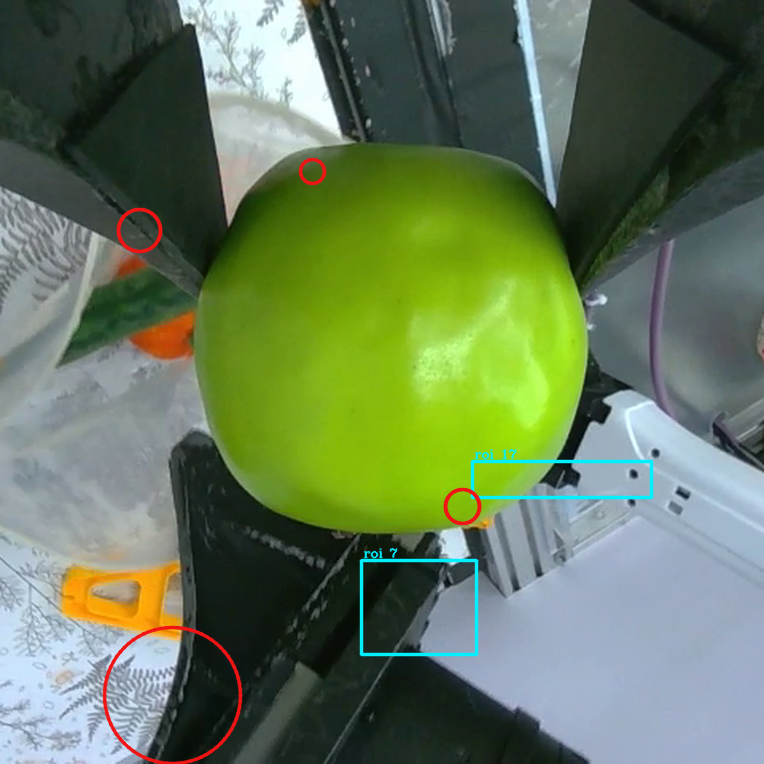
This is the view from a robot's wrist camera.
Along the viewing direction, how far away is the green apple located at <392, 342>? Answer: 4.0 inches
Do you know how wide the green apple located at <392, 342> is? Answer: 2.6 inches
